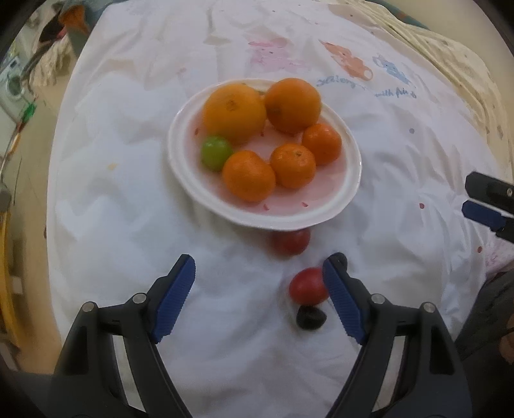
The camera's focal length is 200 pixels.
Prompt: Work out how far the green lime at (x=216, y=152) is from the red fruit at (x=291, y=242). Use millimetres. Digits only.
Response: 98

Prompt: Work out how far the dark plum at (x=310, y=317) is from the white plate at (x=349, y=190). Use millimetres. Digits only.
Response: 118

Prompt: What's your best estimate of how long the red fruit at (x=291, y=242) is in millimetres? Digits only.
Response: 33

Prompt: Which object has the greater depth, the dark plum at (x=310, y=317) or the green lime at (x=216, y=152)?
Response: green lime

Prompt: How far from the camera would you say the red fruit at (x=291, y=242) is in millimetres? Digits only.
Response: 154

